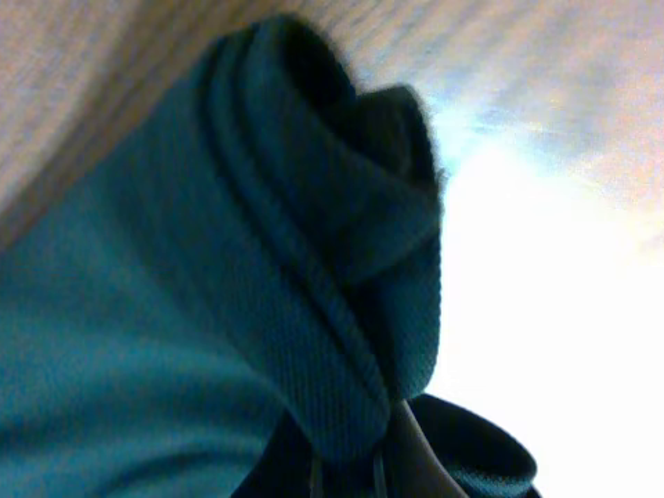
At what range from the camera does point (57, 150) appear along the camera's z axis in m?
0.130

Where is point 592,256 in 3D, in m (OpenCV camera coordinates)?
(0.088, 0.003, 0.148)

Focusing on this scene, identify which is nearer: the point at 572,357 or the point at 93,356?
the point at 93,356

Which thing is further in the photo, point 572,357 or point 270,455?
point 572,357

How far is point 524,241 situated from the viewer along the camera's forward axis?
14.4cm

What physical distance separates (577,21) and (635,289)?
3.81 inches

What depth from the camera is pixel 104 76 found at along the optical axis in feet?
0.389

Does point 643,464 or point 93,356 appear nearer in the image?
point 93,356

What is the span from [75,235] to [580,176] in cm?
15.0

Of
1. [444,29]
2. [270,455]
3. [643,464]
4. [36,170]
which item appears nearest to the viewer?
[270,455]

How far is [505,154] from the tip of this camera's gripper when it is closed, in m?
0.085

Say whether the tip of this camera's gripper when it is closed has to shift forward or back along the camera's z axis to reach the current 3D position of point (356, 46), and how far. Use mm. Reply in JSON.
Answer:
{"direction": "forward", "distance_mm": 18}

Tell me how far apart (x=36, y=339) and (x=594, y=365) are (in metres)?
0.204

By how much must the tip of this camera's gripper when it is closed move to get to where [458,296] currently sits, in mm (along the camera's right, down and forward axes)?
(42, -17, 63)

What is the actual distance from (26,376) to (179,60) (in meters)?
0.117

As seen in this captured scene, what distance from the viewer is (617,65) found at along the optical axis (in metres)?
0.114

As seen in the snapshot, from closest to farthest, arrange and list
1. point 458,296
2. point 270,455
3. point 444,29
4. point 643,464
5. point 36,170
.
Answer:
point 270,455
point 444,29
point 36,170
point 458,296
point 643,464

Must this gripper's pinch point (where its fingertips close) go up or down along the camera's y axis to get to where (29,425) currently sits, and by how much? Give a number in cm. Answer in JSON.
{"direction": "down", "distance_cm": 2.8}

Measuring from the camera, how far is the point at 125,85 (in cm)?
11.9

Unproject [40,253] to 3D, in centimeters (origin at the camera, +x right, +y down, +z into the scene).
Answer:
(-8.9, 0.1, 13.9)

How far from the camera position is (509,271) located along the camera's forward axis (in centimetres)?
15.1

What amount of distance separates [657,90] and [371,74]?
7.8 centimetres

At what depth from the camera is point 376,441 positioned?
0.236 ft

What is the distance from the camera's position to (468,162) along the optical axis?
0.130 m

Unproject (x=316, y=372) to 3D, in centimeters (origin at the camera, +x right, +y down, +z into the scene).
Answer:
(-0.3, 2.1, 7.6)

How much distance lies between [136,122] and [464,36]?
0.090 meters

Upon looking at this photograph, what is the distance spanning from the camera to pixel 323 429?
73mm
